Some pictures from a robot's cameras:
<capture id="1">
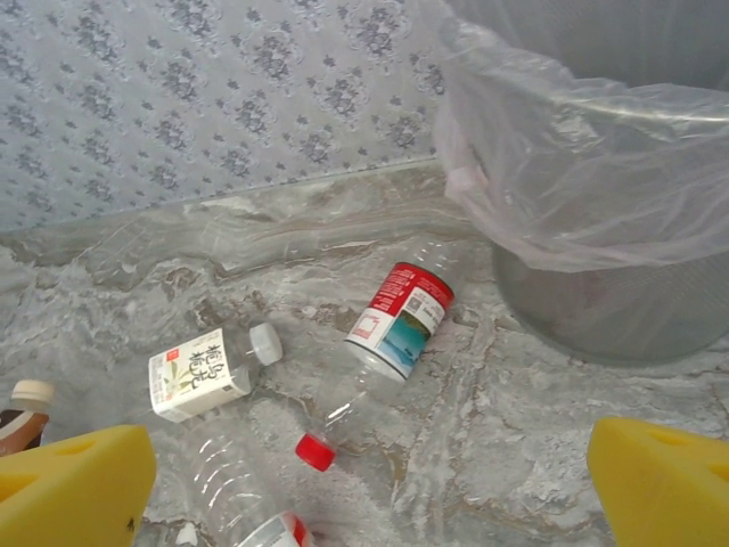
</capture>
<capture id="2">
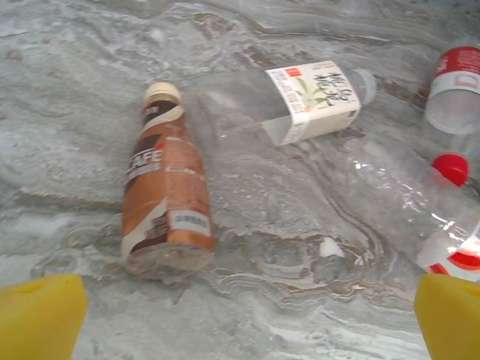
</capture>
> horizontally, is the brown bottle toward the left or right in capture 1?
left
